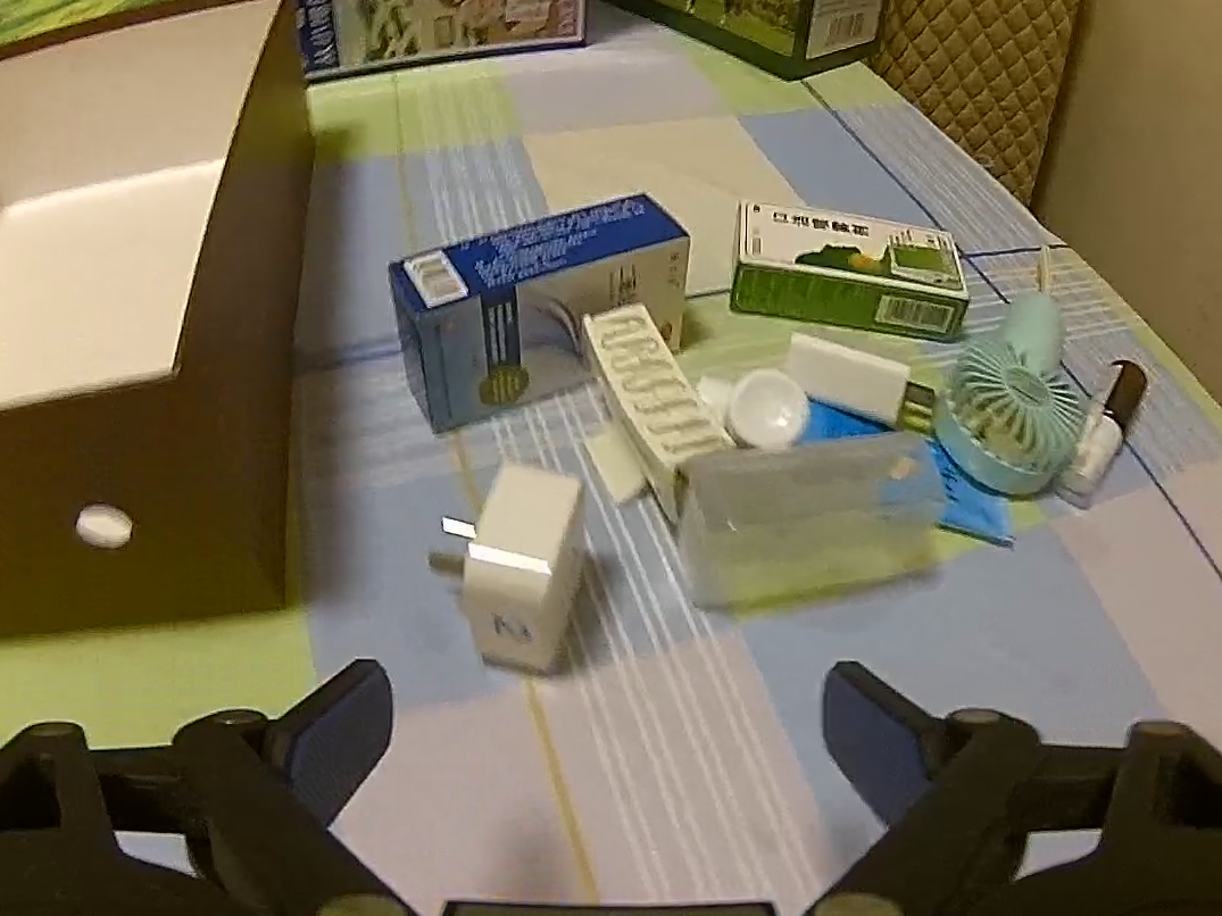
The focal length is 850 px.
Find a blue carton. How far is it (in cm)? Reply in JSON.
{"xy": [490, 311], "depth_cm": 31.9}
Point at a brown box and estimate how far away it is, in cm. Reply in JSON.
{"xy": [28, 342], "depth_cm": 37.5}
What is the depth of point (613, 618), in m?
0.298
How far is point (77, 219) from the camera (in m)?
0.445
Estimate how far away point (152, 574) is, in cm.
25.6
